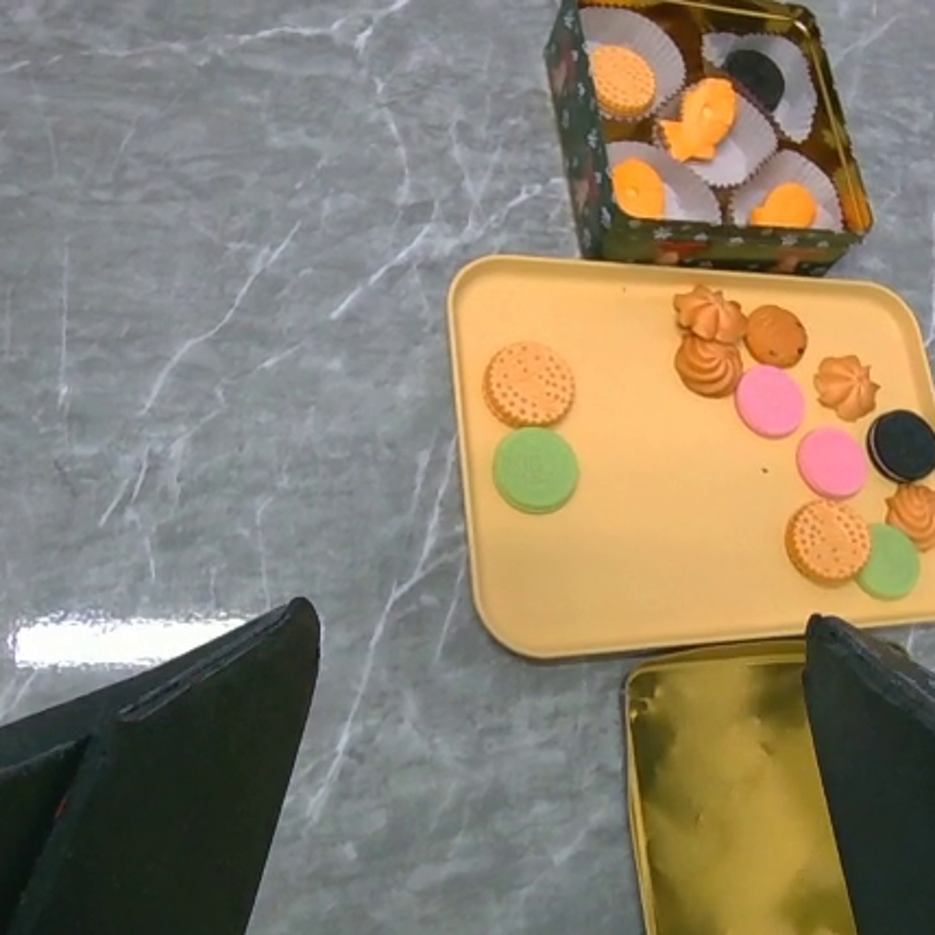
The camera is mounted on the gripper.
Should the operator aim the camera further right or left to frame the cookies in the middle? right
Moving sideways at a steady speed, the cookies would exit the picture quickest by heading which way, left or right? right
